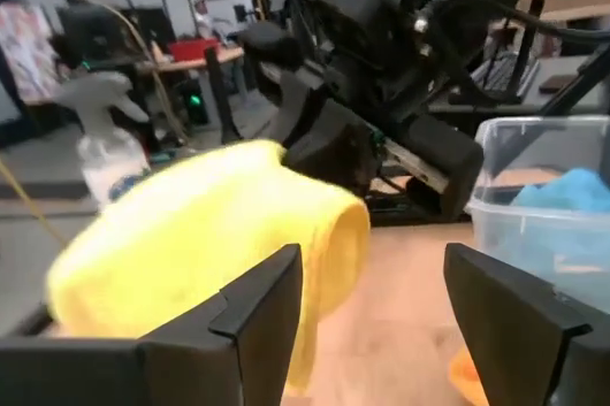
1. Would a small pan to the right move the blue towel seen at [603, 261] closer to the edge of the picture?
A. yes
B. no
B
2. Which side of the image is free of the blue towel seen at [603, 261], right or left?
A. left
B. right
A
